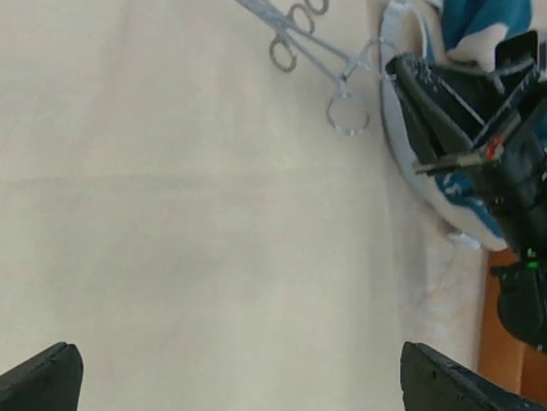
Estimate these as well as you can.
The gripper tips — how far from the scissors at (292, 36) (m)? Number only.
0.401
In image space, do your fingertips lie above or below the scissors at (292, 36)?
below
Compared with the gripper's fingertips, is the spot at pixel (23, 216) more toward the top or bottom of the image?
top
